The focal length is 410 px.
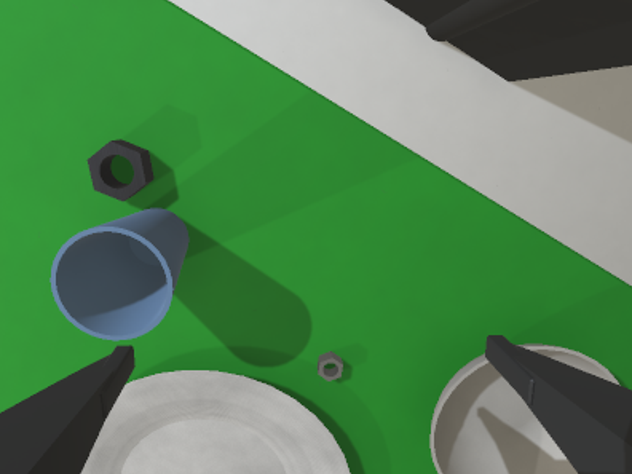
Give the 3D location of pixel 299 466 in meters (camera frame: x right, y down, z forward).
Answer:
(-0.018, 0.201, 0.381)

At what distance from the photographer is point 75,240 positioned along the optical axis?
221mm

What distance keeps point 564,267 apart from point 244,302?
260mm

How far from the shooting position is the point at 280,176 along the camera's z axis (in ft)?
1.02

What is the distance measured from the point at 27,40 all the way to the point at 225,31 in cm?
83.7

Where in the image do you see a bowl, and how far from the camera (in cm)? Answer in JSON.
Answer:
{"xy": [498, 425], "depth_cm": 39.0}

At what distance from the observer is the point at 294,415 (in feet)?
1.18

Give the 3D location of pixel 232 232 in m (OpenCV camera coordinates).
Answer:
(-0.069, -0.005, 0.321)

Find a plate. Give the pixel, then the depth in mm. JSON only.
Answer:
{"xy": [209, 438], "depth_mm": 371}

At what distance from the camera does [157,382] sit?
33.7 cm

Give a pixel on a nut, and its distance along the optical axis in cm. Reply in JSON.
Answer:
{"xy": [107, 177], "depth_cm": 28.9}

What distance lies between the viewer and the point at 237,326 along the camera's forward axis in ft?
1.13

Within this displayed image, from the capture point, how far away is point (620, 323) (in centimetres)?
37.4

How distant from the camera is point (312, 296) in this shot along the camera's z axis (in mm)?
343

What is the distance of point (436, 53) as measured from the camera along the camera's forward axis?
107.0 centimetres

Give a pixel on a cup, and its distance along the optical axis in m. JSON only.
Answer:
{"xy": [120, 273], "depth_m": 0.289}
